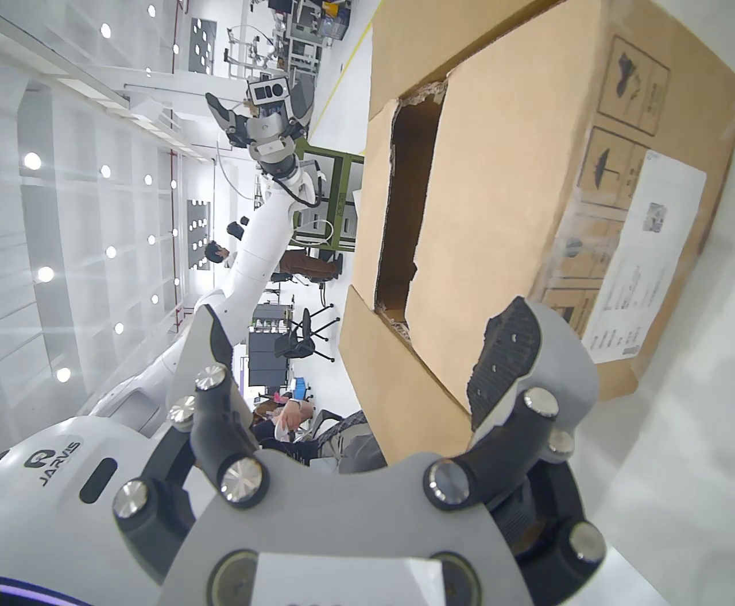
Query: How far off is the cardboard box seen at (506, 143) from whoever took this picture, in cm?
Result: Looks like 14.6 centimetres.
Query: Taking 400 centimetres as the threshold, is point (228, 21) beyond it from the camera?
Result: yep
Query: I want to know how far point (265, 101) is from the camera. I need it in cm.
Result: 42.7 centimetres.
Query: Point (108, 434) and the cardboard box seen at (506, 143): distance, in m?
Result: I'd say 0.605 metres.
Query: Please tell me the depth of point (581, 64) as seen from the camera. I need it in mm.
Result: Somewhere near 104 millimetres.
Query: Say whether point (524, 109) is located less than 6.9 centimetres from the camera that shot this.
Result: nope
